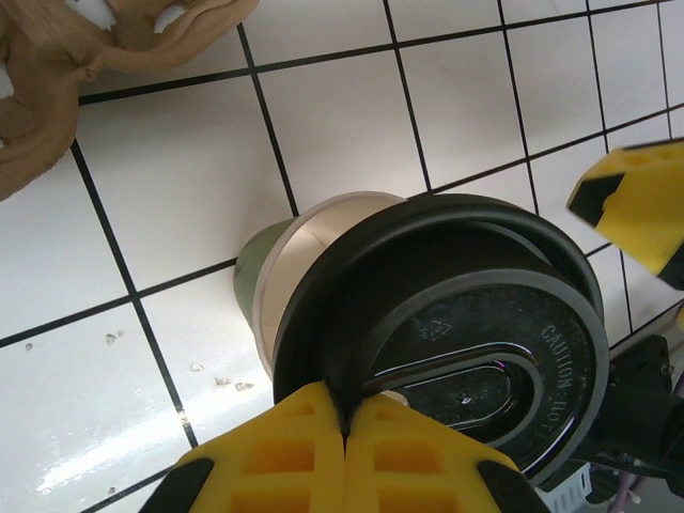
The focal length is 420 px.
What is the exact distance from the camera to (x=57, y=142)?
0.17 metres

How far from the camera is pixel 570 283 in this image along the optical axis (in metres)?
0.09

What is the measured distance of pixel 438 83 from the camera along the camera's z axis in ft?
0.96

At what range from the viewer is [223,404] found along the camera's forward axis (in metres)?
0.25

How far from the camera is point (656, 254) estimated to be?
0.588ft

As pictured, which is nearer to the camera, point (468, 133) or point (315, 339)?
point (315, 339)

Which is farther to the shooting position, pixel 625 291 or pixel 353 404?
pixel 625 291

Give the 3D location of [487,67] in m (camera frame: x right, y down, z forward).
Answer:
(0.110, -0.142, 0.311)

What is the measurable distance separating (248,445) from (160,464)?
20.5 centimetres

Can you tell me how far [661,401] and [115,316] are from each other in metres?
0.41

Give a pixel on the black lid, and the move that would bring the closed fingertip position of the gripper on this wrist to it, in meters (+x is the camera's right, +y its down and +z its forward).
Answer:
[470,332], offset (0.027, -0.018, -0.001)

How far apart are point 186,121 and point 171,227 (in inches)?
2.26

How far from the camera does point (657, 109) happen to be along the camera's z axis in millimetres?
404

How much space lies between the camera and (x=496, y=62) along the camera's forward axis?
1.032 feet

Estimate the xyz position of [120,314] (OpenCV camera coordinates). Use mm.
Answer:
(-115, 29, 220)

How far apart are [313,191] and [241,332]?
9.5cm

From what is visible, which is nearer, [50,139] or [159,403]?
[50,139]

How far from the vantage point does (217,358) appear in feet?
0.80
